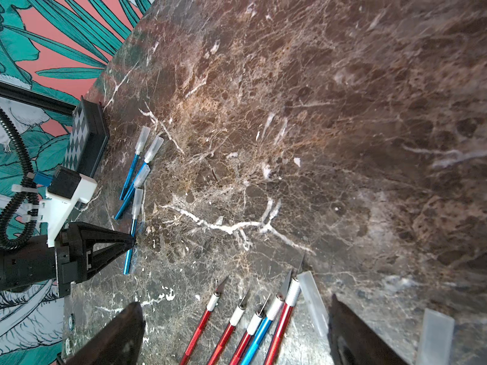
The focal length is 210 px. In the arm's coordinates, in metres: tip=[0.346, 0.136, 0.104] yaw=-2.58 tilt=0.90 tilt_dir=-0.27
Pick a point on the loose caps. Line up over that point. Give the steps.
Loose caps: pixel (313, 301)
Going straight down, the gripper lands at: (306, 278)
Gap right in the image ≈ 0.005 m
Gap up in the image ≈ -0.015 m
Image right, in the arm's axes = (cos(yaw), sin(yaw)) = (cos(-2.58), sin(-2.58)) = (-0.846, -0.533)
Image up, in the arm's axes = (-sin(yaw), cos(yaw)) = (0.533, -0.846)
Move = gap right × image right + gap up × image up = 0.005 × (-0.846, -0.533) + (-0.015) × (0.533, -0.846) = (-0.012, 0.010) m
New position = tip + move = (0.346, 0.136) + (-0.012, 0.010) = (0.334, 0.146) m
Length of the move = √((-0.012)² + 0.010²) = 0.016 m
Lined up already (within 0.02 m)? 0.016 < 0.02, so yes
